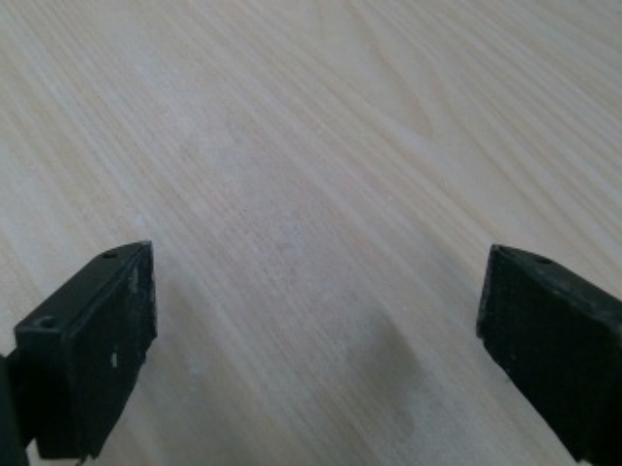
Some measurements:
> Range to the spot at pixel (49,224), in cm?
10.7 centimetres.
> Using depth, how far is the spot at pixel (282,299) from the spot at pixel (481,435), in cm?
6.4 centimetres.
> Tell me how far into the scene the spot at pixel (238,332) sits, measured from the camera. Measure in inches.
4.3 inches.
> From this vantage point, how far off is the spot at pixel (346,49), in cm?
15.8 centimetres.
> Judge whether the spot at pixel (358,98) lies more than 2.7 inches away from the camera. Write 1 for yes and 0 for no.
1
